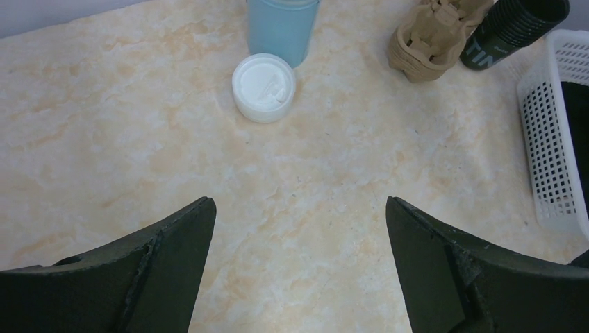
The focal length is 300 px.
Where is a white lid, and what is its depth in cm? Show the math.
Pixel: (264, 81)
Endpoints: (263, 53), (263, 122)
Size in the image = 122 - 53 = 69 px
Physical size ≈ 10.2 cm
Depth = focal length * physical size / size in the image = 300 * 10.2 / 69 = 44.3 cm
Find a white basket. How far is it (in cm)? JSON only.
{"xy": [549, 132], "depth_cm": 47.4}
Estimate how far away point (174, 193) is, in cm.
43.1
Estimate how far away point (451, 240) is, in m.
0.091
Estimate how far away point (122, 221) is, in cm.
41.1
